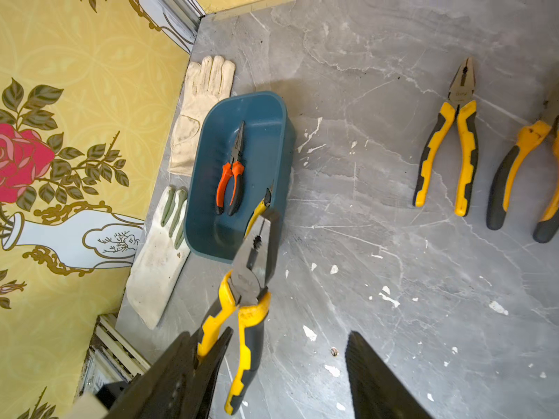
What's the z-distance of pixel column 191, row 123 from the camera (centimeters)? No need to be exact.
Answer: 50cm
Measure how far pixel column 121, row 333 and pixel column 191, row 123 are from each other. Use centimeters. No need to be exact.
Answer: 45cm
Check whether the distance from the camera to pixel column 110, row 116 is below 30cm.
Answer: no
Which one's further back, pixel column 171, row 402 or pixel column 477, row 391?
Answer: pixel column 477, row 391
Pixel column 493, row 83 or pixel column 121, row 333, which one's closer?
Answer: pixel column 493, row 83
Would pixel column 147, row 120 be more than 30cm from the camera in this shot?
Answer: yes
